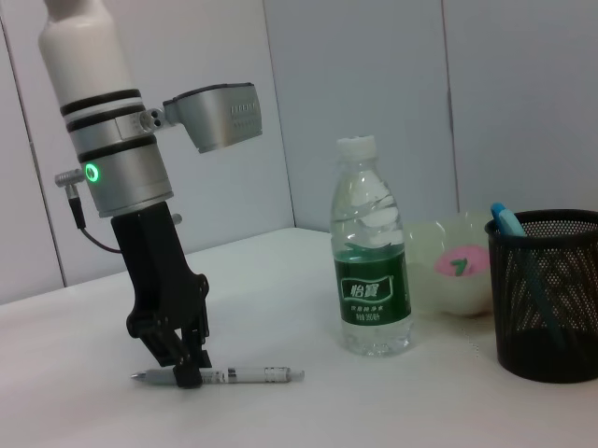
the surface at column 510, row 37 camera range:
59.2 centimeters.
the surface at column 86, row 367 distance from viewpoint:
52.6 centimeters.
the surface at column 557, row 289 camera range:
37.2 centimeters.
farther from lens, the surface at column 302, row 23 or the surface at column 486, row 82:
The surface at column 302, row 23.
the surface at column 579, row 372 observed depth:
38.1 centimeters.
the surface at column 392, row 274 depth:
44.5 centimeters.
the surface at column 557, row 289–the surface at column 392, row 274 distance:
12.0 centimeters.
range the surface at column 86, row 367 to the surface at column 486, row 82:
50.5 centimeters.
